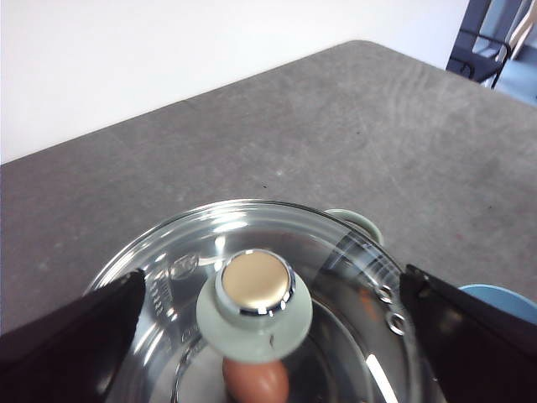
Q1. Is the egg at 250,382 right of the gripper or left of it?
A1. left

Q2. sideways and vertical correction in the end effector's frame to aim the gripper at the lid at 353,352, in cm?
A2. 6.4 to the right; 15.2 down

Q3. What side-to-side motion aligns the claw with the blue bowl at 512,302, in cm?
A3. 23.2 to the right

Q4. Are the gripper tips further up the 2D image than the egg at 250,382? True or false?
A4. true

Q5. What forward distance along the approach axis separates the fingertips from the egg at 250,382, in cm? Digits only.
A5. 9.8

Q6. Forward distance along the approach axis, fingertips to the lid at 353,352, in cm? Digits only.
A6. 13.4

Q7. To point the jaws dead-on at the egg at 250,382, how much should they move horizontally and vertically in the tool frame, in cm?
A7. 1.7 to the left; 14.6 down

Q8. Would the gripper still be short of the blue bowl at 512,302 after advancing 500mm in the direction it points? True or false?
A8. false

